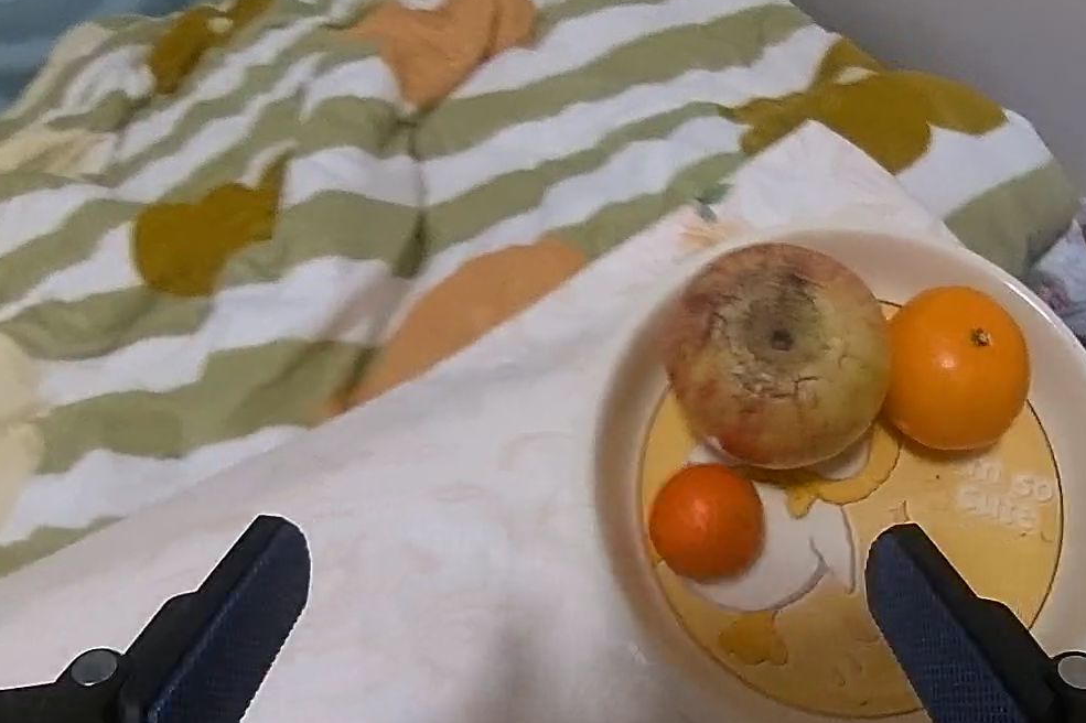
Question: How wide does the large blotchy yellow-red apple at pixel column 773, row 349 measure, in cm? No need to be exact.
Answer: 7

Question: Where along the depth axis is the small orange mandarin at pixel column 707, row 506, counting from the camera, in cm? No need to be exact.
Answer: 19

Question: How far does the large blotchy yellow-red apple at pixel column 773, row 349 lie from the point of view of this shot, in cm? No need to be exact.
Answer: 19

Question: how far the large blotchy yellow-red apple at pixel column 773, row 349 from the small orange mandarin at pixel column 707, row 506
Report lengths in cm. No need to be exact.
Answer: 5

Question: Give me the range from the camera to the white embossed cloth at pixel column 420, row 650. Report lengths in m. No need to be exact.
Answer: 0.20

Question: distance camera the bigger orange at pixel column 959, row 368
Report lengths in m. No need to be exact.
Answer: 0.19

